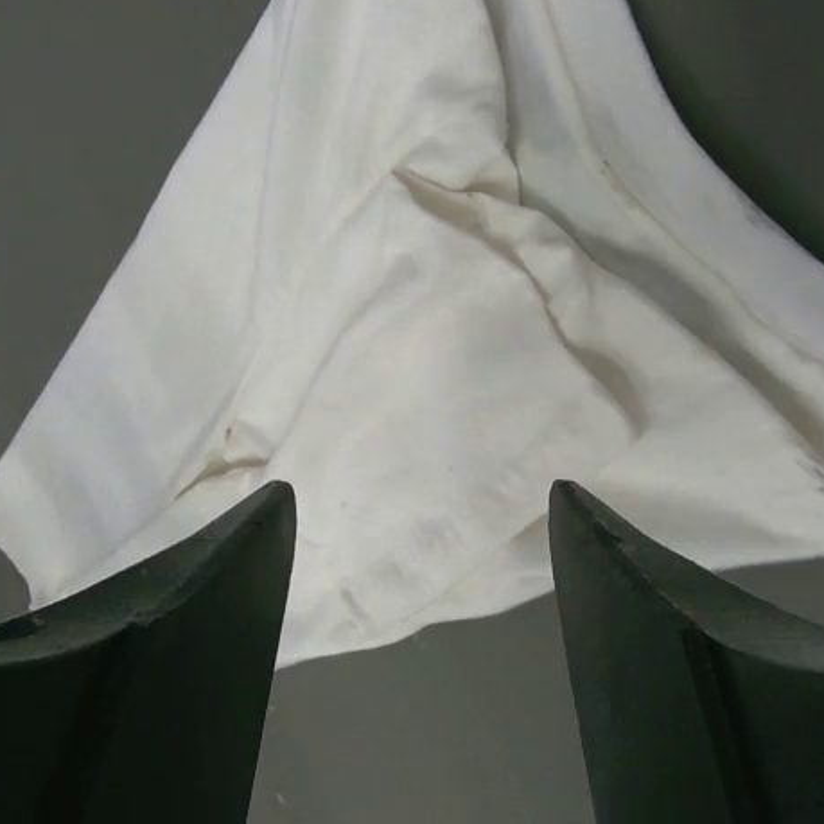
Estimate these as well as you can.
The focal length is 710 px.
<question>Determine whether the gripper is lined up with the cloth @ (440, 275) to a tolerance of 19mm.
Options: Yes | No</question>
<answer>No</answer>
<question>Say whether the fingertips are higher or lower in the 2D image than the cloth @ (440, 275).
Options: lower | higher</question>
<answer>lower</answer>
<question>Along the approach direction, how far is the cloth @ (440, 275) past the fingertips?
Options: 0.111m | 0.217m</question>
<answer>0.111m</answer>
